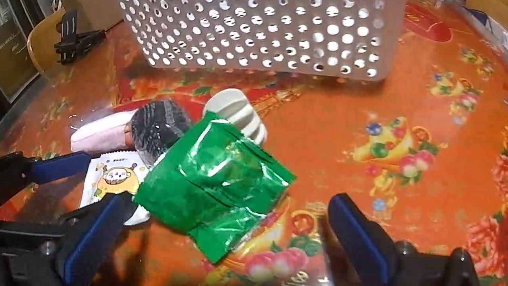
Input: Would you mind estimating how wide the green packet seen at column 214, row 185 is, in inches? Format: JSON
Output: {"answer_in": 2.5}
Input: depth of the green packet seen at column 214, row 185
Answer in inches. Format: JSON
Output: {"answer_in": 5.0}
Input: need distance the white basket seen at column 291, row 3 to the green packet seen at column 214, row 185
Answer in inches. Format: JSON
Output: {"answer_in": 5.2}
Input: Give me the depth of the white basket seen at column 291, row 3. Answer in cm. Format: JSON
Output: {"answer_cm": 15.3}
